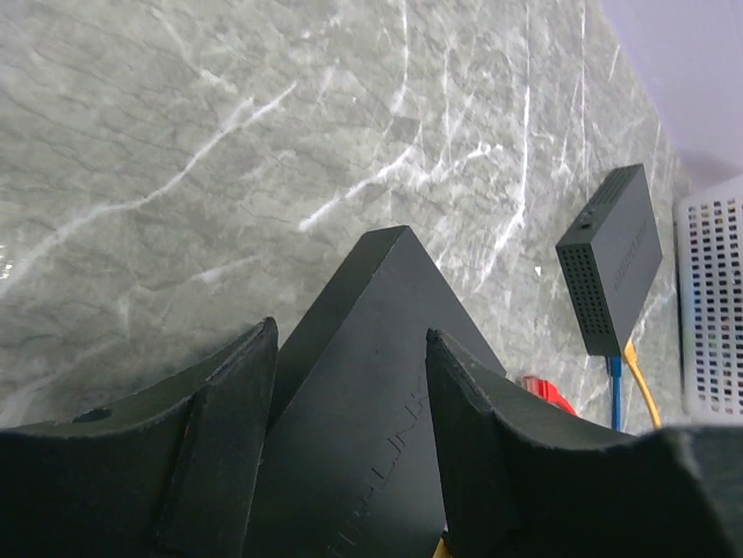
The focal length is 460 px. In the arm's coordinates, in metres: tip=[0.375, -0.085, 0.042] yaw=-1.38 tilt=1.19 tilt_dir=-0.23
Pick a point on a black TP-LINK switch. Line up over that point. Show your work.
Black TP-LINK switch: at (610, 256)
Spot straight below the gripper: (339, 336)
Gap right in the image ≈ 0.261 m
Gap up in the image ≈ 0.064 m
Image right, in the arm's axes = (cos(yaw), sin(yaw)) = (cos(-1.38), sin(-1.38)) = (0.190, -0.982)
Image up, in the arm's axes = (-sin(yaw), cos(yaw)) = (0.982, 0.190)
Move = gap right × image right + gap up × image up = 0.261 × (0.190, -0.982) + 0.064 × (0.982, 0.190) = (0.112, -0.244) m
New position = tip + move = (0.375, -0.085) + (0.112, -0.244) = (0.487, -0.329) m
Length of the move = √(0.112² + (-0.244)²) = 0.268 m
Already lined up (within 0.02 m)? 0.268 ≥ 0.02, so no
